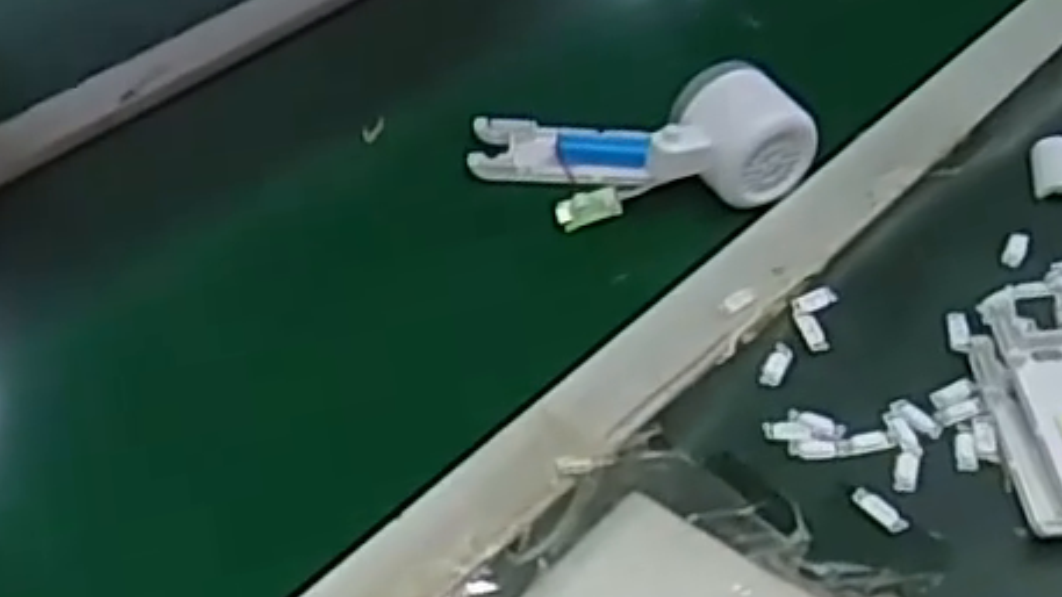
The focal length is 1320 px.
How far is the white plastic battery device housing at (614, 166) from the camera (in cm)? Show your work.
Edges: (477, 180), (803, 107)
Actual size ≈ 16.9 cm
Size in the image = √((803 - 477)² + (180 - 107)²) = 334 px
Distance from the camera = focal length · actual size / size in the image = 1320 · 16.9 / 334 = 66.8 cm
